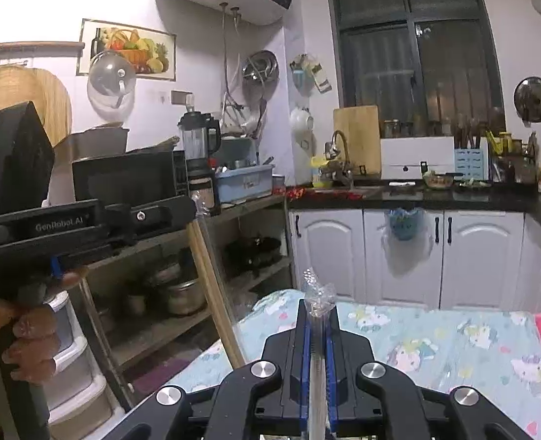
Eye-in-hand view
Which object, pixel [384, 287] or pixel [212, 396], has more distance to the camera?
pixel [384, 287]

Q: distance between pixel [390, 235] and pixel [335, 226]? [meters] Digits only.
0.30

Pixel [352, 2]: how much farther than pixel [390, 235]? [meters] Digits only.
0.45

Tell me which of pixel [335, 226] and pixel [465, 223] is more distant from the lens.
pixel [335, 226]

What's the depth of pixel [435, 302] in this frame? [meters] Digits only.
1.37

